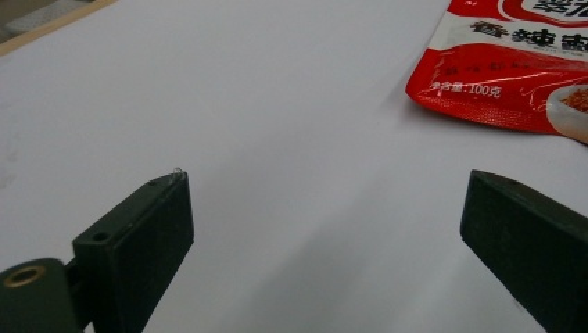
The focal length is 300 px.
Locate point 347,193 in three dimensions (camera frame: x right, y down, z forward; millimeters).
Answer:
(29, 15, 164)

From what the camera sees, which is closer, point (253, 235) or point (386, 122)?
point (253, 235)

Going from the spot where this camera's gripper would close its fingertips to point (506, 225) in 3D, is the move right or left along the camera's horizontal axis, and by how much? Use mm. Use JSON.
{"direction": "right", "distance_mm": 45}

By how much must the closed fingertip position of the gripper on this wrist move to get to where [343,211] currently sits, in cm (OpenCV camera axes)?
(1.6, 1.6, 4.5)

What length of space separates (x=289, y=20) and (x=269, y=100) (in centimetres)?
10.4

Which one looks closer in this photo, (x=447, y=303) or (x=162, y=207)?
(x=162, y=207)

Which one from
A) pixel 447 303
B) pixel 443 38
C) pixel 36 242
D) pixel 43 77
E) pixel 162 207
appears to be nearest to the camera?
pixel 162 207

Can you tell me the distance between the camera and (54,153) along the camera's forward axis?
211 millimetres

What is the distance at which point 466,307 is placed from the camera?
0.413 feet

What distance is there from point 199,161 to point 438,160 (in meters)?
0.143

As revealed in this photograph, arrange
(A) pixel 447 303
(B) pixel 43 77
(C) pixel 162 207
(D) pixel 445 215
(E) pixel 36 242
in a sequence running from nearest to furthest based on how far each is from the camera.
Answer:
(C) pixel 162 207
(A) pixel 447 303
(D) pixel 445 215
(E) pixel 36 242
(B) pixel 43 77

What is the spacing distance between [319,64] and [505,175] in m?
0.143

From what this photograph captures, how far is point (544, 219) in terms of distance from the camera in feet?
0.217

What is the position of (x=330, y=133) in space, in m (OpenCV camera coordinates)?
(0.023, -0.020, 0.189)

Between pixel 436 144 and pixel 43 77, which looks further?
pixel 43 77

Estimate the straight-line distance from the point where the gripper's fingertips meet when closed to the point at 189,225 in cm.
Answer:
4.8

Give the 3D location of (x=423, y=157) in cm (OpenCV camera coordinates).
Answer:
(7.3, -0.5, 17.1)

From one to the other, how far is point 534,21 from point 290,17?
0.189m

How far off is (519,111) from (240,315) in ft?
0.593

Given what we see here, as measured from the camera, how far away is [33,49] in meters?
0.299

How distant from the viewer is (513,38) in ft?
0.680

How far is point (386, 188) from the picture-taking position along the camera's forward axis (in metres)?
0.163

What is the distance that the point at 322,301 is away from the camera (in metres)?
0.134

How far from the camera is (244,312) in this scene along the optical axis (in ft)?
0.446

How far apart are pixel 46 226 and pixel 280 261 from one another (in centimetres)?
14.4

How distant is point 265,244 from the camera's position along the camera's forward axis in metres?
0.153

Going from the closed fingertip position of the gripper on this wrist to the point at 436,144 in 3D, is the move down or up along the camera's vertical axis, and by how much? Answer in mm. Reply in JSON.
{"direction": "up", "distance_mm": 20}
